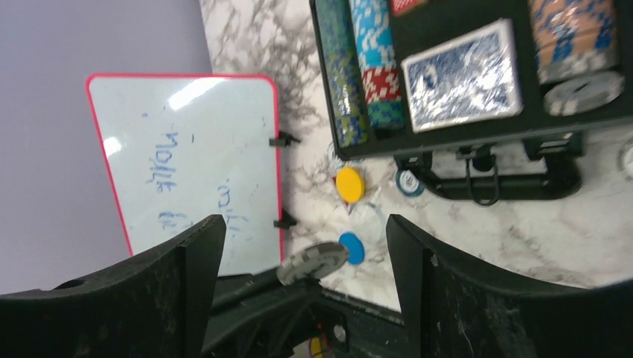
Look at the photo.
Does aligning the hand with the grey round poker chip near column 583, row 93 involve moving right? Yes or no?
Yes.
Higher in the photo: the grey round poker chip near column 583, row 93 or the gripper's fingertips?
The grey round poker chip near column 583, row 93.
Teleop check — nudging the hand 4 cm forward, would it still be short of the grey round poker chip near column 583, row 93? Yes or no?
Yes.
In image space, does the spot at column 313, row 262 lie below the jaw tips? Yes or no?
Yes.
